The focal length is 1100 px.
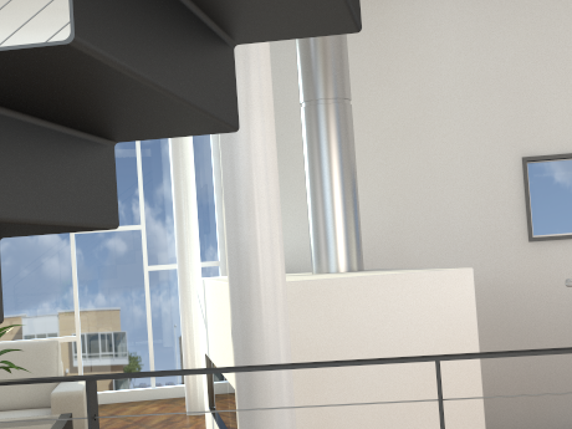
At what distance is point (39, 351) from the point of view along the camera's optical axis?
5.98 metres

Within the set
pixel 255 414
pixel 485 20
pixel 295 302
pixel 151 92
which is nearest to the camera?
pixel 151 92

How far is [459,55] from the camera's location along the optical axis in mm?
5352

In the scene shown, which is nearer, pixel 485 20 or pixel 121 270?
pixel 485 20

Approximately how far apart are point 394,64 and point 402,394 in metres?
2.30

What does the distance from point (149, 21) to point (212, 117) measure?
392mm

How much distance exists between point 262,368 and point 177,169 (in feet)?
15.7

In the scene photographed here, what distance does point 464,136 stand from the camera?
5.33m

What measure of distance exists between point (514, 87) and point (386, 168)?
73cm

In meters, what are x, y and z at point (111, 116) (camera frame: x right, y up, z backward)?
(-0.28, 0.16, -1.76)

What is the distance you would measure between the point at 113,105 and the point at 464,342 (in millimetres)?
2155

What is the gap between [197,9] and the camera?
177 cm

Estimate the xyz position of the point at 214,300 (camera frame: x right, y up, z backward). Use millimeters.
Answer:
(-311, -373, -4800)

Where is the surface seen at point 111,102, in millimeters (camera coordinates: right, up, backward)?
(-256, 164, -1616)

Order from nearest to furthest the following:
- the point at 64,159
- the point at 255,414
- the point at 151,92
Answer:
the point at 151,92
the point at 64,159
the point at 255,414

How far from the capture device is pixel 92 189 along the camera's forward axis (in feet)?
6.49

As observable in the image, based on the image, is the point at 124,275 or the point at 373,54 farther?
the point at 124,275

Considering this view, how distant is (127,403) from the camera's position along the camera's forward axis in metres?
7.62

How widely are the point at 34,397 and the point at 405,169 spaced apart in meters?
2.30

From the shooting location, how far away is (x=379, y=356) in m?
3.51

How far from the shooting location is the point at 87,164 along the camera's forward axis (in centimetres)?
196

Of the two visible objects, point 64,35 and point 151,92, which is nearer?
point 151,92

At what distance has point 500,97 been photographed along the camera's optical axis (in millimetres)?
5315
